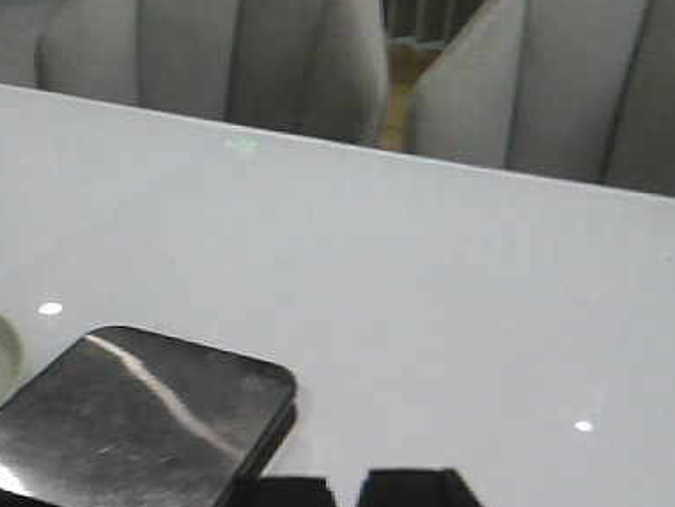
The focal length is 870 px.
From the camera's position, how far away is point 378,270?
683mm

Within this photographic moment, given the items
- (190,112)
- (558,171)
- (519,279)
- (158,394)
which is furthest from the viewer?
(190,112)

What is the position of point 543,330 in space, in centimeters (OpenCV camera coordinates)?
(14.6, 5.5, 61.9)

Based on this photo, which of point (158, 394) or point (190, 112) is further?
point (190, 112)

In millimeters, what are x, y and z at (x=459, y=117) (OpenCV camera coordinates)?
(153, -170, 1110)

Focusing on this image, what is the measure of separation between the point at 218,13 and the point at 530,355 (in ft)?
2.723

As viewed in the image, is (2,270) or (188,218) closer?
(2,270)

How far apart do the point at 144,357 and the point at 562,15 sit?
0.814 meters

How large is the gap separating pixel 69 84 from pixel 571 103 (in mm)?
667

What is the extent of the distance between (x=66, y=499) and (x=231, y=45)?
0.957 meters

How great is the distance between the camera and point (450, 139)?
1.114m

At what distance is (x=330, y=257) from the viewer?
27.56 inches

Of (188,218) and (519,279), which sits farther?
(188,218)

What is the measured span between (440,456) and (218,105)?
88.6cm

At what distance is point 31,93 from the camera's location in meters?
1.015

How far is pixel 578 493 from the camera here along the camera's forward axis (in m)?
0.472

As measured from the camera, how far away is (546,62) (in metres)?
1.122

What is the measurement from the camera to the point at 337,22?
1.147 m

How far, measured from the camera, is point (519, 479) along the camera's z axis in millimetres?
479

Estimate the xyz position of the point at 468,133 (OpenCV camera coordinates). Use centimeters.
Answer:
(16.6, -15.1, 112.1)

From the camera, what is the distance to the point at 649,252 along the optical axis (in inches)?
28.92

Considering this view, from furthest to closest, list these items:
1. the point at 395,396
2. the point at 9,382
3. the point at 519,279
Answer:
the point at 519,279 → the point at 395,396 → the point at 9,382

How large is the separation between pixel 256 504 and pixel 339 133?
106.2 cm
